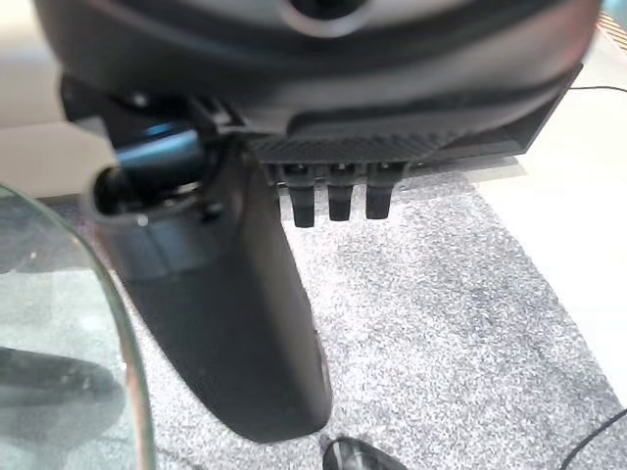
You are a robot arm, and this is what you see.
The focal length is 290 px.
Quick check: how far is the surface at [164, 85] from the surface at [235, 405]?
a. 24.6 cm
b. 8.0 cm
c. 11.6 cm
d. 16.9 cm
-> b
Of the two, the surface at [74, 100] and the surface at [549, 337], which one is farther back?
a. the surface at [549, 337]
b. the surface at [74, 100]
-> a
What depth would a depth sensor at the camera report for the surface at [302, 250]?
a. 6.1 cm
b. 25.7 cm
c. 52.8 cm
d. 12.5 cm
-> c
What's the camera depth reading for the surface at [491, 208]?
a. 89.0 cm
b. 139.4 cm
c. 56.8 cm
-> c
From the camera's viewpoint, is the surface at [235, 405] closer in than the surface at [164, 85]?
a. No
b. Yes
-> a
